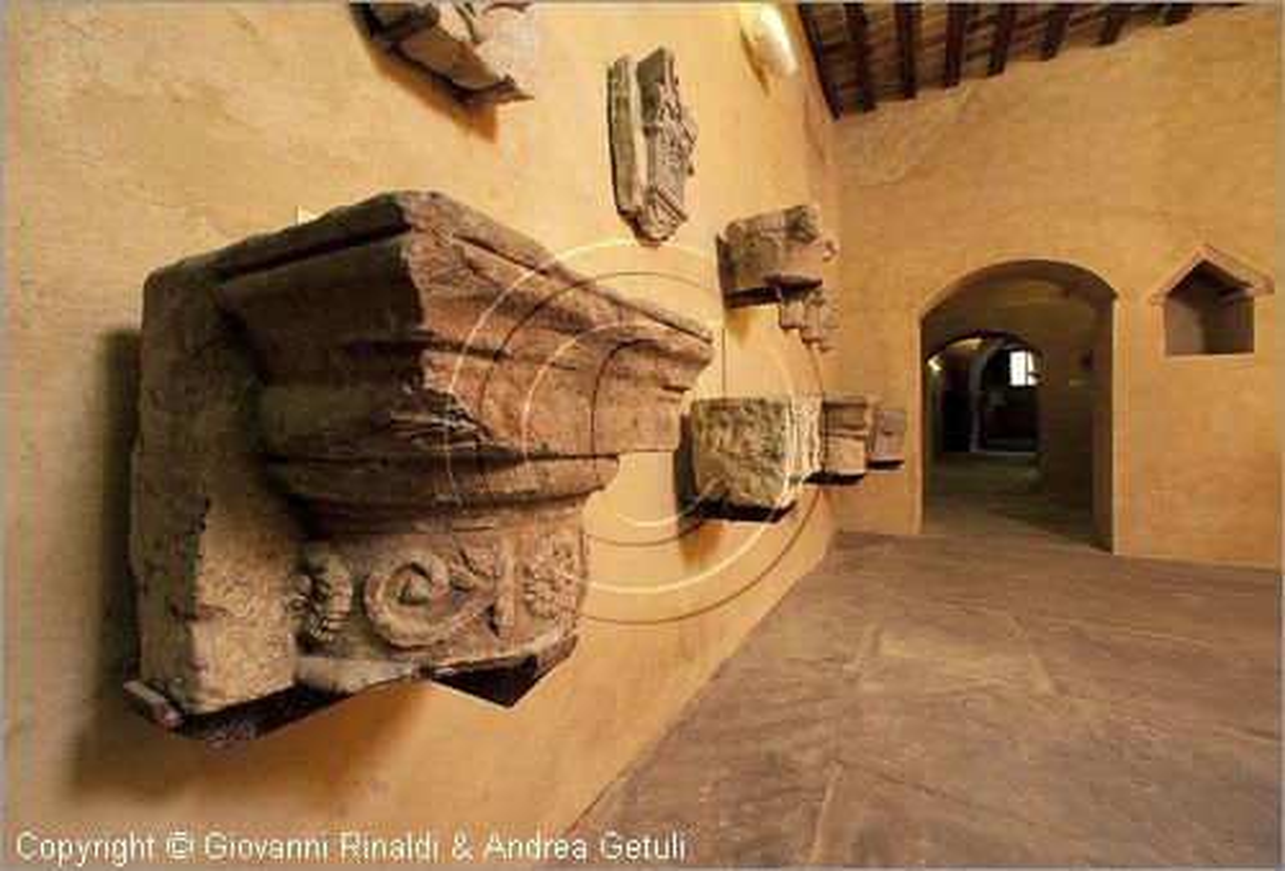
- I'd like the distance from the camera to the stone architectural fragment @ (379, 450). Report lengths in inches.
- 29.7 in
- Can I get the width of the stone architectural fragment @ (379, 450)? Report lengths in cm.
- 62.9 cm
